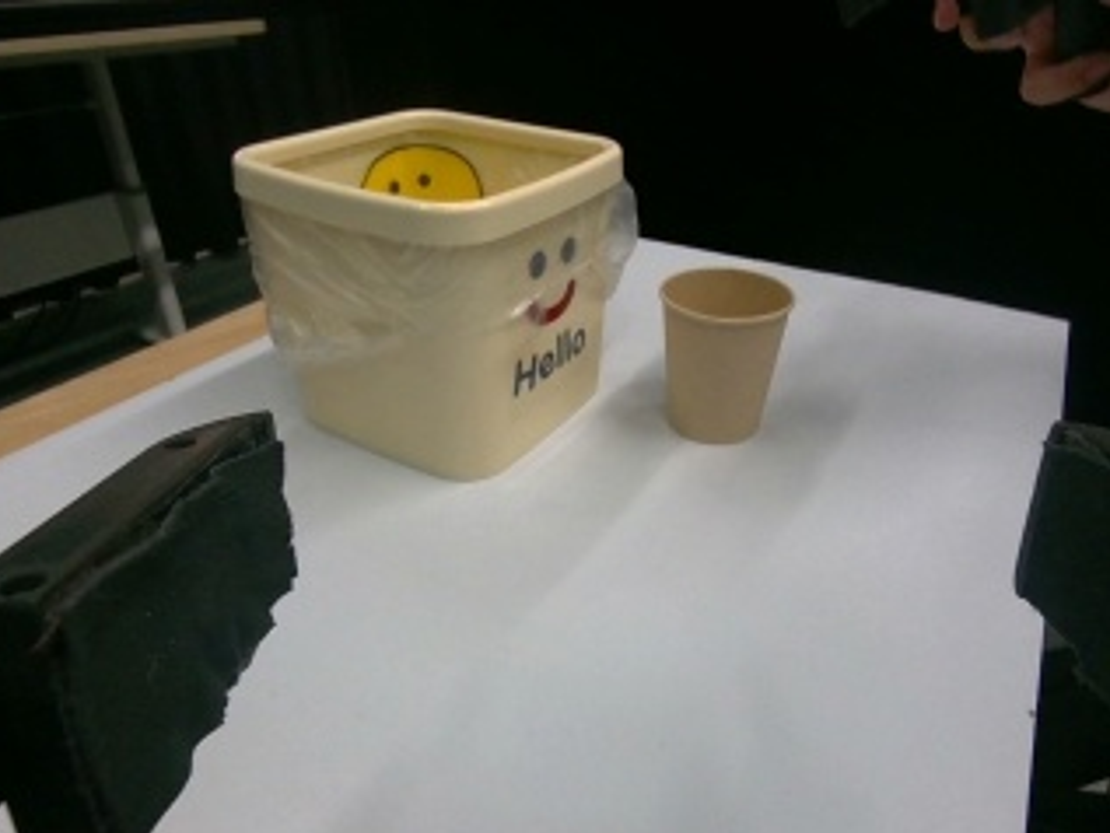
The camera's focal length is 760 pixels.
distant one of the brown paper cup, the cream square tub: brown paper cup
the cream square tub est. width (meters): 0.204
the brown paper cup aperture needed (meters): 0.057
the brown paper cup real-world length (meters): 0.102
